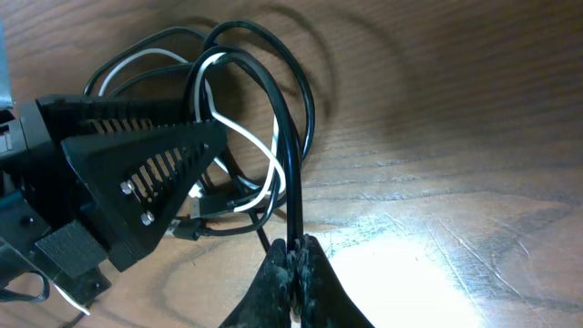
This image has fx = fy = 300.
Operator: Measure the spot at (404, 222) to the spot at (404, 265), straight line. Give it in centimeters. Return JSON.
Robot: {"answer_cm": 2.5}
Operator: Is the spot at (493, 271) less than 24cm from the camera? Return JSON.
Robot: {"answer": true}
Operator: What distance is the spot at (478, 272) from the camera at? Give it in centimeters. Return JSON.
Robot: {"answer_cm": 15.3}
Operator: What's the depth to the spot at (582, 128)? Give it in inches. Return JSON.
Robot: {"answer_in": 5.2}
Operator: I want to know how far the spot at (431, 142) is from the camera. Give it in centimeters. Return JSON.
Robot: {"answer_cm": 15.8}
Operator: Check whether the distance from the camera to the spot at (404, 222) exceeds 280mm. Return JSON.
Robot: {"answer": false}
